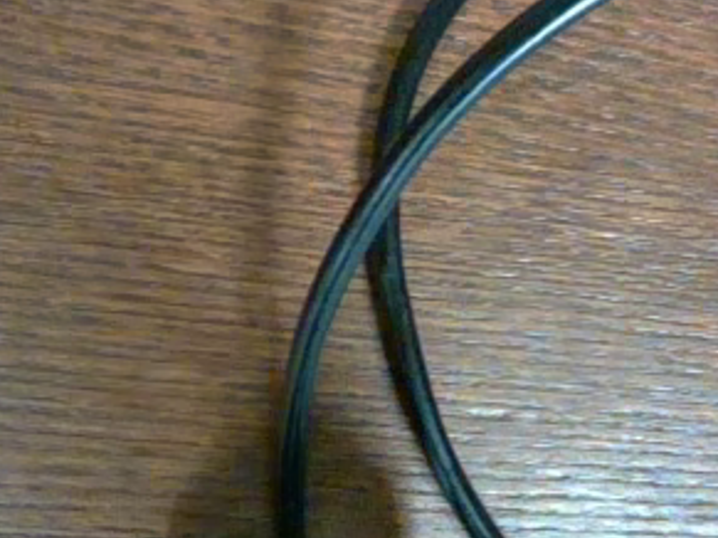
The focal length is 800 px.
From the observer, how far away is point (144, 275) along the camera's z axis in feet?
0.306

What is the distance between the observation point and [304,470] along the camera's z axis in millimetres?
97

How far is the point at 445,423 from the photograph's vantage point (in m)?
0.101

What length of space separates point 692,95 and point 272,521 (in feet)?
0.246

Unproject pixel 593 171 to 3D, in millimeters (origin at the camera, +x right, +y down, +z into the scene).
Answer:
(29, -12, 102)

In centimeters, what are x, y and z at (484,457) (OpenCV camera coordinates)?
(1.6, 2.4, 10.3)

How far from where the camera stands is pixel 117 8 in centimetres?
9.0

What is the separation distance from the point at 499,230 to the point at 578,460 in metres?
0.032

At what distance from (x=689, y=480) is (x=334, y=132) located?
0.066 meters

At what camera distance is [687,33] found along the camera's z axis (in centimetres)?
10.3

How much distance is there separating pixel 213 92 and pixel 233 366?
0.032 m

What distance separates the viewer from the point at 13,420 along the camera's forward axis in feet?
0.303

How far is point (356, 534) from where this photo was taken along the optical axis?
0.331 feet

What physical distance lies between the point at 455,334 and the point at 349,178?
23mm

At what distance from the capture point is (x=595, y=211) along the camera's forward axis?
103 millimetres

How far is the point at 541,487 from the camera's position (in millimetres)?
105

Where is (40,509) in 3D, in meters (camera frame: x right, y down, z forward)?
(-0.039, 0.029, 0.094)
